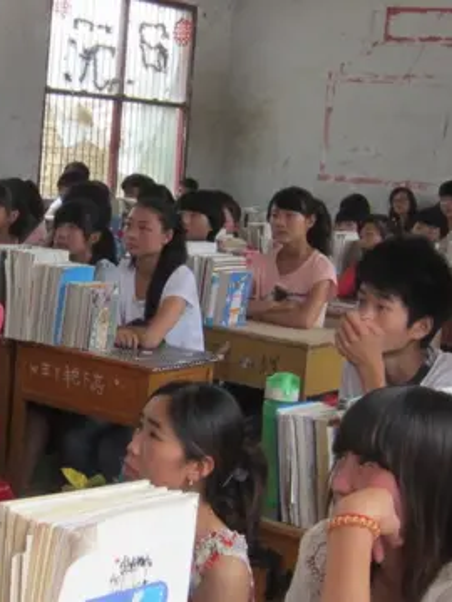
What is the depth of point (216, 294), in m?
4.57
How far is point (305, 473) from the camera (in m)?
2.19
